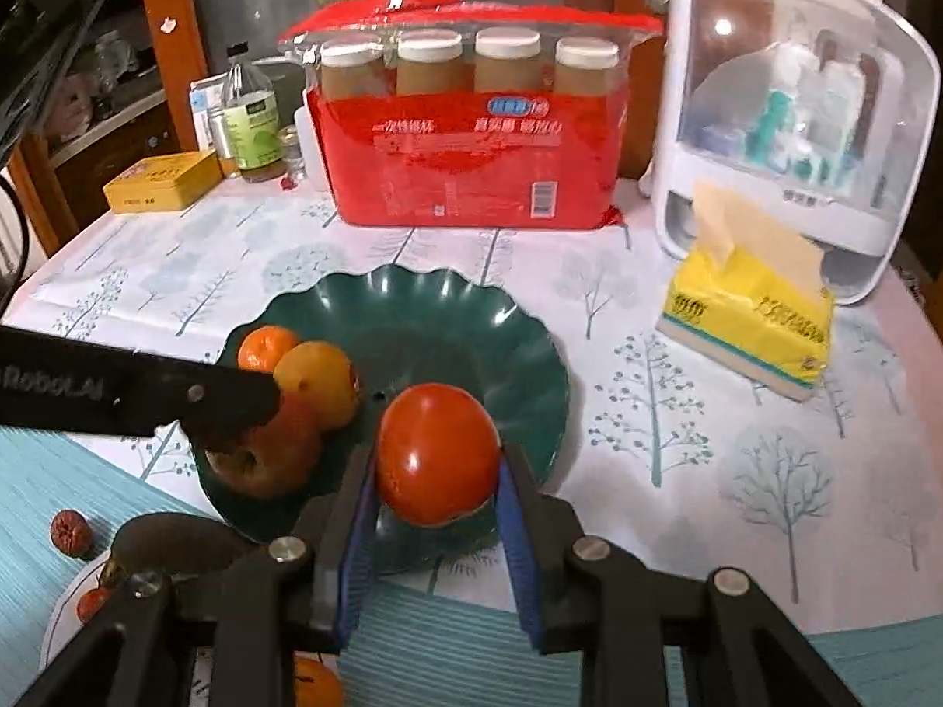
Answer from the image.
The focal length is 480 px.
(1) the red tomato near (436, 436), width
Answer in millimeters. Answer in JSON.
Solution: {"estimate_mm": 29}
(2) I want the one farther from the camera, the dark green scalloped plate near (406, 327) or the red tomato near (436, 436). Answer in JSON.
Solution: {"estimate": "dark green scalloped plate"}
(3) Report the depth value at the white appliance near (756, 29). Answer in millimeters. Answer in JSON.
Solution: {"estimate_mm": 282}
